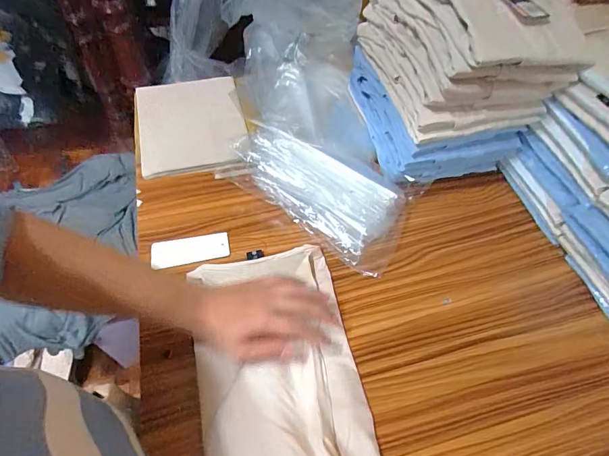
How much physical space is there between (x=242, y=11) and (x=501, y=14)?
1.33m

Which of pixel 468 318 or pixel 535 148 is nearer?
pixel 468 318

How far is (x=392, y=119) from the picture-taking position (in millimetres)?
645

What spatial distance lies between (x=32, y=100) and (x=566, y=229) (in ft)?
6.95

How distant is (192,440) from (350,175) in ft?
1.43

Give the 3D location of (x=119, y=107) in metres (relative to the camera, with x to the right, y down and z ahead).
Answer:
(-0.845, -0.552, 1.750)

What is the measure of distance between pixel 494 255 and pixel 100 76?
5.815 feet

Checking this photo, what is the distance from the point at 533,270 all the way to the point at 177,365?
552 mm

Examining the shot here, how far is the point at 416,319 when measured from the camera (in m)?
0.56

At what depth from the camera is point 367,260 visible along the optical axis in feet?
2.00

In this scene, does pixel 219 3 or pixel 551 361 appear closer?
pixel 551 361

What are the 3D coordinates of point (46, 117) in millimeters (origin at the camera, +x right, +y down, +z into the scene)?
(-1211, -518, 1793)

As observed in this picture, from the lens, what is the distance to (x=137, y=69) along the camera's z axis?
1.62 meters

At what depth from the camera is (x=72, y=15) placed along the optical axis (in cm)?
143.1

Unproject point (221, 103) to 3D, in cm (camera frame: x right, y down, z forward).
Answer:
(-16.6, -24.9, 76.3)

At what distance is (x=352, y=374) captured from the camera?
19.69 inches

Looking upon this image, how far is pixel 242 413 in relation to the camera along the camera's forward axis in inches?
17.61

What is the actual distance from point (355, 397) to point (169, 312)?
0.828ft

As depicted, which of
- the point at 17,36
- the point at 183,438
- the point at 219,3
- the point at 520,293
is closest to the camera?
the point at 183,438

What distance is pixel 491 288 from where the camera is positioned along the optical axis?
0.59 meters

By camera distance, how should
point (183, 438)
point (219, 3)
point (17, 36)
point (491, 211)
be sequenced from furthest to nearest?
point (17, 36), point (219, 3), point (491, 211), point (183, 438)

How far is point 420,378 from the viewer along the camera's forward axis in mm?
509

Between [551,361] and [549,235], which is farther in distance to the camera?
[549,235]
